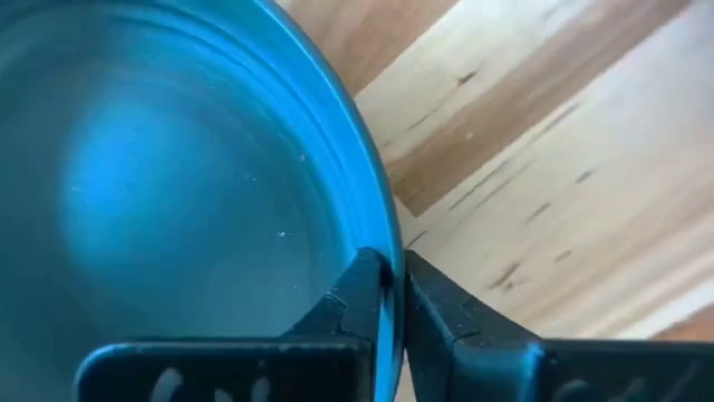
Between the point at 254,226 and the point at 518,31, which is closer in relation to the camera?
the point at 518,31

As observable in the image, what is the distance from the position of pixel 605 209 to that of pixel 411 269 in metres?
0.08

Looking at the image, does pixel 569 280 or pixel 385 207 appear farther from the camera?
pixel 569 280

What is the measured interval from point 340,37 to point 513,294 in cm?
10.5

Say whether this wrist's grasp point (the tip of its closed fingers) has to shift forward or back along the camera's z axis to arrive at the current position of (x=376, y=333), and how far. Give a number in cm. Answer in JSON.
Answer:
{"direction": "back", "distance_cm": 4.7}

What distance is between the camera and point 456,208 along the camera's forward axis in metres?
0.12

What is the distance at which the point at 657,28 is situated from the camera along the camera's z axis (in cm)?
10.4

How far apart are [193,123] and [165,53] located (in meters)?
0.02

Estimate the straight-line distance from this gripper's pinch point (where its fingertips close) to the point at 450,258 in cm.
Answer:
2.8

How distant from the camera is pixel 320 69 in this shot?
0.321ft

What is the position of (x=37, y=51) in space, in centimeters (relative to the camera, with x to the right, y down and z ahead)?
(-10.6, -5.0, 11.8)

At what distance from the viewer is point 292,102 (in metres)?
0.11

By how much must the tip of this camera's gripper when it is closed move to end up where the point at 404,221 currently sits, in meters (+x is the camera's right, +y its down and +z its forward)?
(0.005, -0.013, 0.015)

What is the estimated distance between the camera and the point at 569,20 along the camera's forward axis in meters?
0.10

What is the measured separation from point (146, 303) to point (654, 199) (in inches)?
7.27

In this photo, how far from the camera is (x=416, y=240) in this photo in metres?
0.13

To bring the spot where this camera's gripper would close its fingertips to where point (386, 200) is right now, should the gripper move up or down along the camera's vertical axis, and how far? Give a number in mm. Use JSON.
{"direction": "up", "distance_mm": 20}

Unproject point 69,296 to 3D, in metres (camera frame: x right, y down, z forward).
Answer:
(-0.115, 0.037, 0.142)

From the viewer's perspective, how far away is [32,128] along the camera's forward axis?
125 mm

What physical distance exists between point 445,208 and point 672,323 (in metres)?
0.09

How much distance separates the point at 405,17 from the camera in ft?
0.35

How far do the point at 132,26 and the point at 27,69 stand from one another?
4.1 centimetres

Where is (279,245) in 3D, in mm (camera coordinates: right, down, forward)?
(-28, 15, 129)

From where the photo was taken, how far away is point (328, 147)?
0.360 ft
